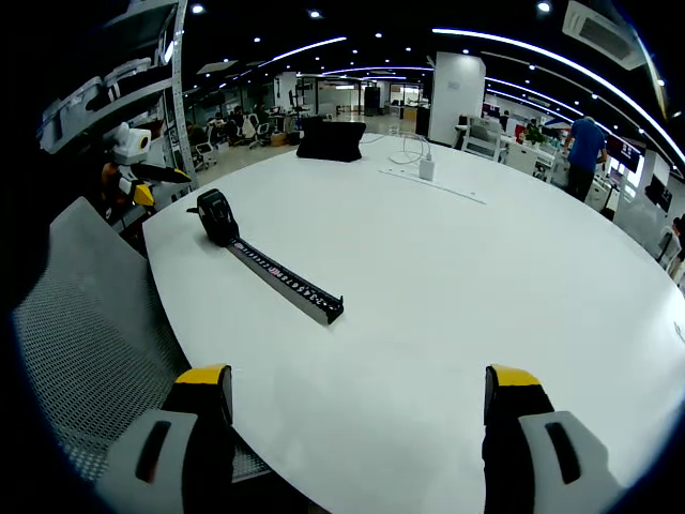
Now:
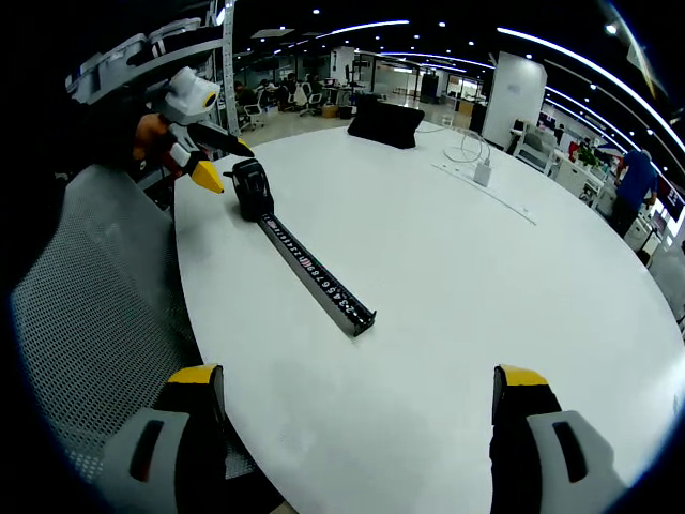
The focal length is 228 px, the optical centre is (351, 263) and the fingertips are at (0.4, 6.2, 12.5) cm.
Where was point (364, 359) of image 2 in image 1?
[341, 342]
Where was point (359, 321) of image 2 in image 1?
[329, 309]
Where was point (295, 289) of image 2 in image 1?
[270, 297]
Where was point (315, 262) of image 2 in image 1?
[282, 269]
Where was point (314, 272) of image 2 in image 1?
[283, 277]
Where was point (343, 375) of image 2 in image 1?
[325, 363]
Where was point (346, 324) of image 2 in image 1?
[320, 314]
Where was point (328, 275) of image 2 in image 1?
[295, 277]
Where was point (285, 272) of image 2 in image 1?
[258, 284]
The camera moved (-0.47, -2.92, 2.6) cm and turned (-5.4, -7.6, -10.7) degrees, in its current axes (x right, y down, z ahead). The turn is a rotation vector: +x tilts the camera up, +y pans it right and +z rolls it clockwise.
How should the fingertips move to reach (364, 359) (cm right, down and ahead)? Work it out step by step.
In image 1: (341, 342)
Lens distortion: small
Corrected for the turn = (341, 342) rotated by (5.4, 7.6, 10.7) degrees = (359, 318)
Parallax in y = 318 - 359 = -41 px
Pixels from centre = 318 - 263 = 55 px
Depth = (focal length × move down - pixels from centre × move ahead) / parallax = (228 × (-2.92) - 55 × 2.6) / (-41) = (-665.76 - 143) / (-41) = -808.76 / (-41) = 19.7 cm
Right of the camera ≈ 1.2 cm
Down from the camera ≈ 8.9 cm
From the fingertips = (right, down, depth) - fingertips = (1.2, 8.9, 19.7) - (0.4, 6.2, 12.5) = (0.8, 2.7, 7.2) cm
Would closing now pinch that exact spot? no
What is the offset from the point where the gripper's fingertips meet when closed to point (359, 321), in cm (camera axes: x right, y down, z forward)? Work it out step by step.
In image 1: (329, 309)
Lens distortion: small
Corrected for the turn = (329, 309) rotated by (5.4, 7.6, 10.7) degrees = (353, 285)
Parallax in y = 285 - 321 = -36 px
Pixels from centre = 285 - 263 = 22 px
Depth = (focal length × move down - pixels from centre × move ahead) / parallax = (228 × (-2.92) - 22 × 2.6) / (-36) = (-665.76 - 57.2) / (-36) = -722.96 / (-36) = 20.1 cm
Right of the camera ≈ 0.7 cm
Down from the camera ≈ 5.3 cm
From the fingertips = (right, down, depth) - fingertips = (0.7, 5.3, 20.1) - (0.4, 6.2, 12.5) = (0.3, -0.9, 7.6) cm
Would closing now pinch that exact spot? no
